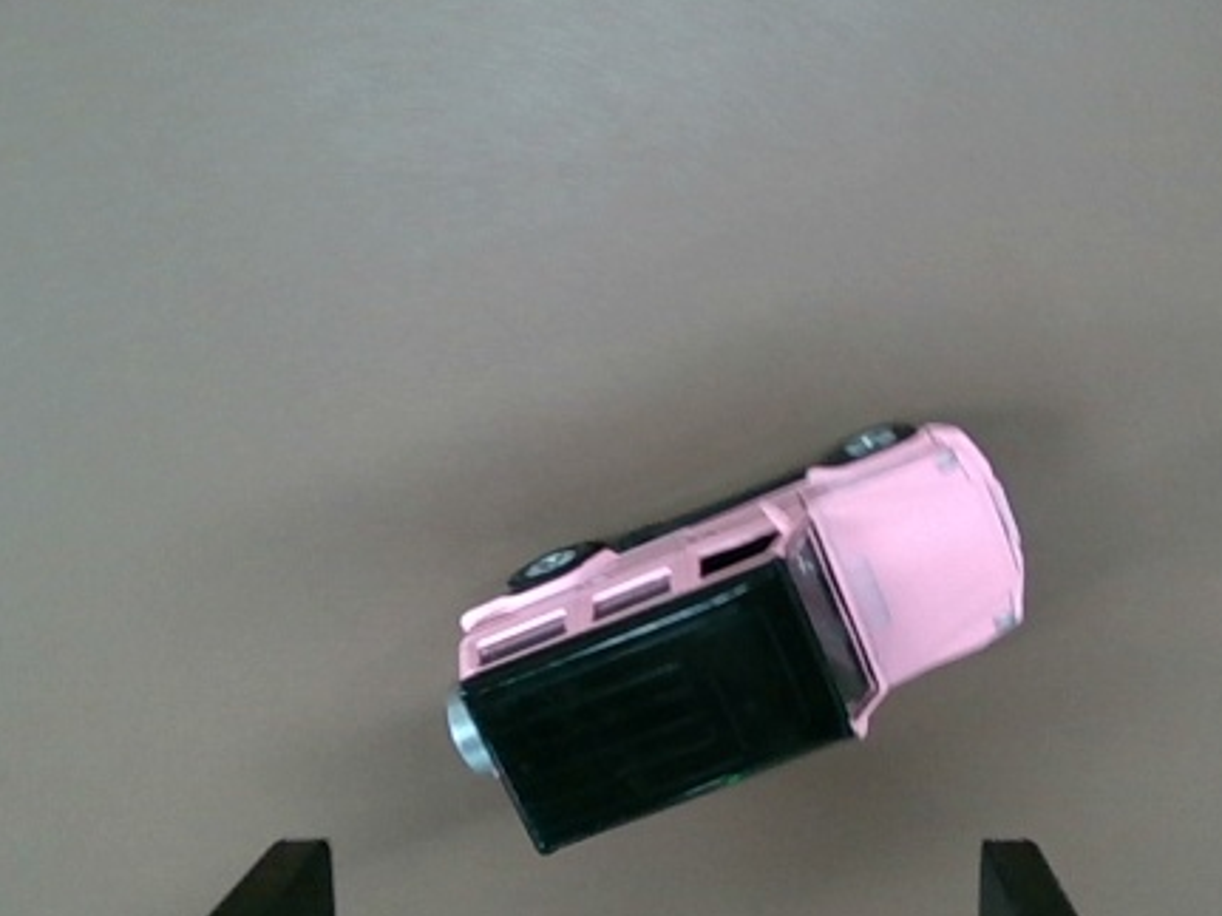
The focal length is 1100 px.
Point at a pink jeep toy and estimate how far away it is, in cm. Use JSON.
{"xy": [653, 662], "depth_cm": 22.2}
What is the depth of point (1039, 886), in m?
0.13
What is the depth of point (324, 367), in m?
0.25
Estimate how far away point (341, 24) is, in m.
0.24
